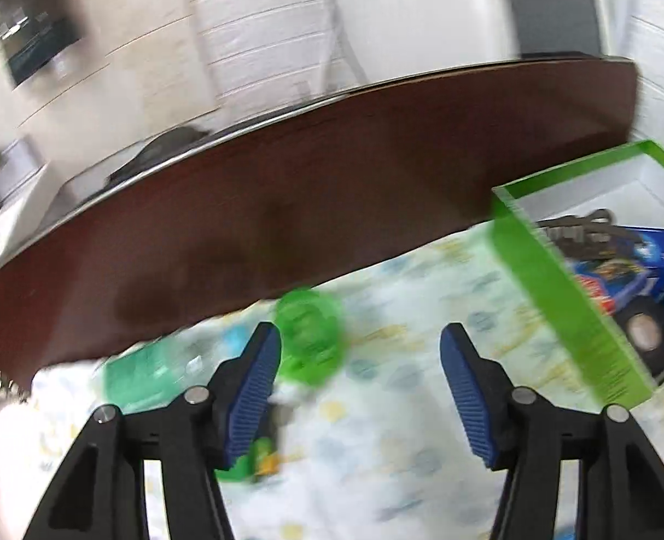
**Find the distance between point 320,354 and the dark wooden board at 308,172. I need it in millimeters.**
Around 114 mm

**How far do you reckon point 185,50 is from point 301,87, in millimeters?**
Around 267 mm

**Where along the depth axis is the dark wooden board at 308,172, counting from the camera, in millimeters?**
Around 203 mm

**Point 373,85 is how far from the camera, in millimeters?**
Around 174 mm

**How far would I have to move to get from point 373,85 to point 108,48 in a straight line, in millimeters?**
Around 623 mm

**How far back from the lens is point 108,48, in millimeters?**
Around 435 mm

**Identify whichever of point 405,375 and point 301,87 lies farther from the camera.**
Point 301,87

